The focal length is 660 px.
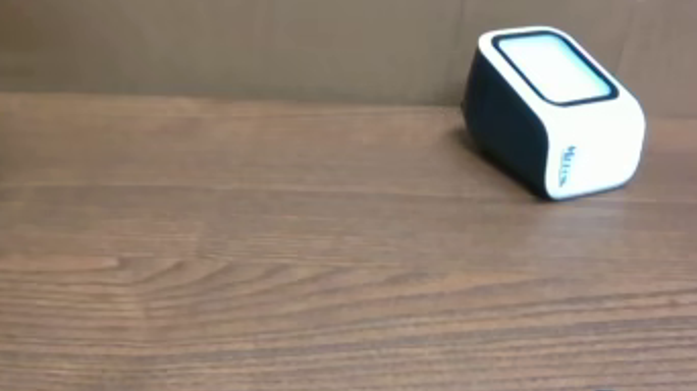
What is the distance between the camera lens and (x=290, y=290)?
0.384 m

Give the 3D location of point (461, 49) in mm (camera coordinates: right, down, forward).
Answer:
(98, -131, 621)

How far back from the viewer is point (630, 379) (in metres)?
0.357

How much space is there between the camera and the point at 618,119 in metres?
0.503

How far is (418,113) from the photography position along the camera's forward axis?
62.6 centimetres

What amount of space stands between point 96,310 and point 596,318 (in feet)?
0.908

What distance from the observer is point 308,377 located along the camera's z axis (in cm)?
32.6

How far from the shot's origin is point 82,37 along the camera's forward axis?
22.90 inches

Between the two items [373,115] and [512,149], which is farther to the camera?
[373,115]

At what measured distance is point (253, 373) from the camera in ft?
1.061

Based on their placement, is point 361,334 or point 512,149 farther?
point 512,149

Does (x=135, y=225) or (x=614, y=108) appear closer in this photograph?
(x=135, y=225)

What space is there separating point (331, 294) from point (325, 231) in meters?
0.065

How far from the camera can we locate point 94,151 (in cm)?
49.9

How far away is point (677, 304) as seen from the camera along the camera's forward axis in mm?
417

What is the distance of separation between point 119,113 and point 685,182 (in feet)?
1.515

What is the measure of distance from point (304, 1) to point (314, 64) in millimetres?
59

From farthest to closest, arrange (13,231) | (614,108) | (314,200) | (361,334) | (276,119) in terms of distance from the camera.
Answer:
(276,119) → (614,108) → (314,200) → (13,231) → (361,334)

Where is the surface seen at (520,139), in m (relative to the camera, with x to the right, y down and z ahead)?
(0.121, -0.041, 0.505)

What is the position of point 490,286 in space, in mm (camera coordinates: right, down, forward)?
(81, 53, 410)

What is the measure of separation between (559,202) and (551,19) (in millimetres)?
194

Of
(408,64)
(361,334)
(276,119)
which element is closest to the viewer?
(361,334)

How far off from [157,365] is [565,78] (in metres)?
0.361
